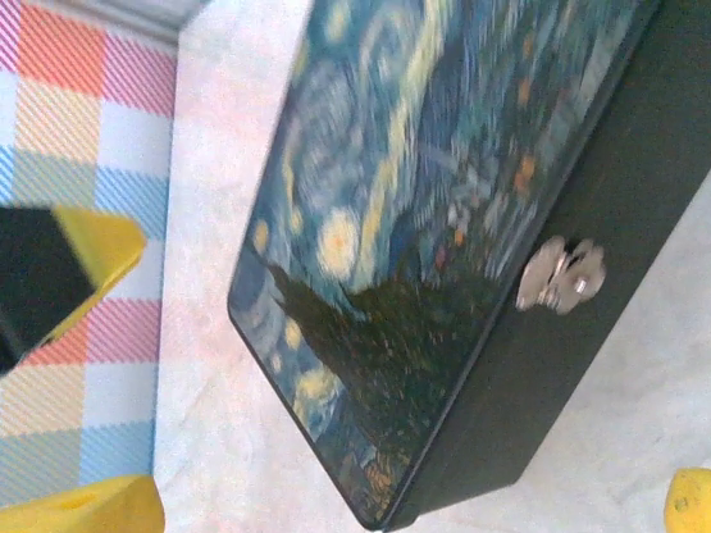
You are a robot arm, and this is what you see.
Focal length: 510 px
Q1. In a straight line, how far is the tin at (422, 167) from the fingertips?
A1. 122 mm.

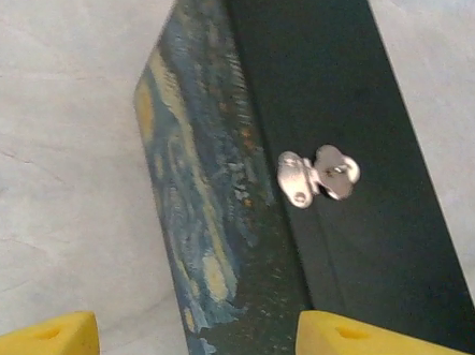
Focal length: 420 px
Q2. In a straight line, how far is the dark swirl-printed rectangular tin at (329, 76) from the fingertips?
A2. 145 mm.

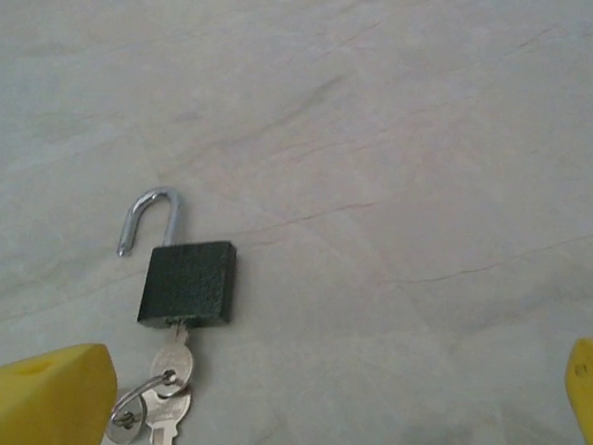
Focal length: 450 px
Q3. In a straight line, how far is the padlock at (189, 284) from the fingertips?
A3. 81 mm.

